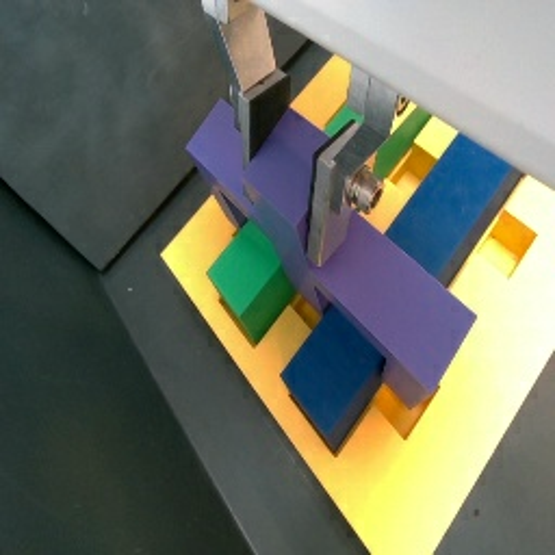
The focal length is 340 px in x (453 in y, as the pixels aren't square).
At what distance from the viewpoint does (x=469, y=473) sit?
0.18 metres

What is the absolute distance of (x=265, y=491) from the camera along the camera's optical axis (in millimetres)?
248

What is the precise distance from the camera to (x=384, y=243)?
16.3 cm

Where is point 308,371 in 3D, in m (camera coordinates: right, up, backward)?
(0.019, -0.035, -0.175)

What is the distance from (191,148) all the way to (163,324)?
14.4 cm

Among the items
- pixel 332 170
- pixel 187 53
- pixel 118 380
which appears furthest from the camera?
pixel 187 53

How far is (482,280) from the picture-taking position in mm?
214

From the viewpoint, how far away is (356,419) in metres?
0.21

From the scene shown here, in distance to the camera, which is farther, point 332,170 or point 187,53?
point 187,53

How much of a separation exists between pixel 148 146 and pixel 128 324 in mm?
132

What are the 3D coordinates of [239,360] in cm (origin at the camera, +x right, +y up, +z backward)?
(-2.1, -4.1, -22.7)

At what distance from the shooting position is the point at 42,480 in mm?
164

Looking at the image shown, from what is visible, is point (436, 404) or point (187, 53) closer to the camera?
point (436, 404)

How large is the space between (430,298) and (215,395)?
18.4 cm

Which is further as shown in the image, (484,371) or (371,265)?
(484,371)

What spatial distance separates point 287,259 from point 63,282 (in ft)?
0.70

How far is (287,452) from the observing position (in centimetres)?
25.4

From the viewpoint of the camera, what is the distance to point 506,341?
0.20m

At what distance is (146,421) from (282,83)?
0.662 feet

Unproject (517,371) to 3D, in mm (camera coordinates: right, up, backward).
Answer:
(141, -40, -193)

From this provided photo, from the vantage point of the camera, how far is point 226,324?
23.8cm

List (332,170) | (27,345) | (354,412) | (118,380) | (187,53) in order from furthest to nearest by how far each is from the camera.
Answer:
(187,53), (118,380), (27,345), (354,412), (332,170)

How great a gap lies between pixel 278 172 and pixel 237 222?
0.11 meters
